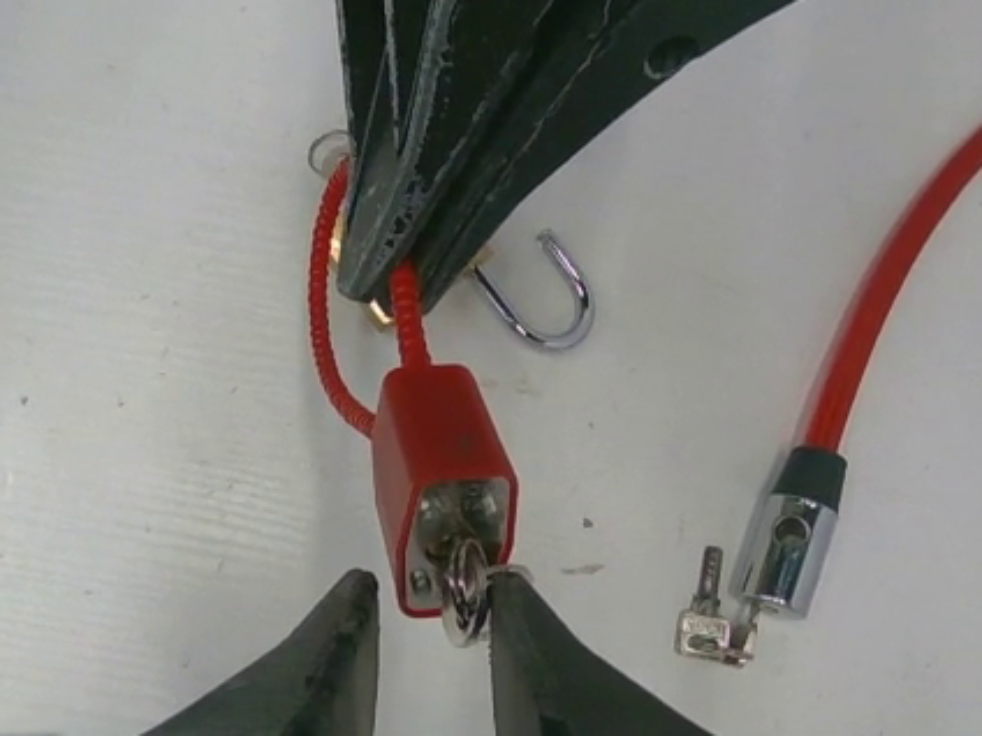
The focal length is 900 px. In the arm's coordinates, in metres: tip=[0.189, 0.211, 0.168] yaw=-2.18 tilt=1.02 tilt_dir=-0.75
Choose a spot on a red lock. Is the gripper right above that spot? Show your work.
Red lock: at (443, 468)
Spot straight below the gripper: (434, 592)
Gap right in the picture ≈ -0.001 m
Gap up in the picture ≈ 0.019 m
Picture right, in the arm's axes = (cos(yaw), sin(yaw)) = (cos(-2.18), sin(-2.18)) = (-0.572, -0.820)
Picture up, in the arm's axes = (-sin(yaw), cos(yaw)) = (0.820, -0.572)
Move = gap right × picture right + gap up × picture up = -0.001 × (-0.572, -0.820) + 0.019 × (0.820, -0.572) = (0.016, -0.010) m
Goal = tip + move = (0.189, 0.211) + (0.016, -0.010) = (0.205, 0.201) m
Distance to move = √(0.016² + (-0.010)²) = 0.019 m
Lined up (within 0.02 m)? 0.019 < 0.02, so yes
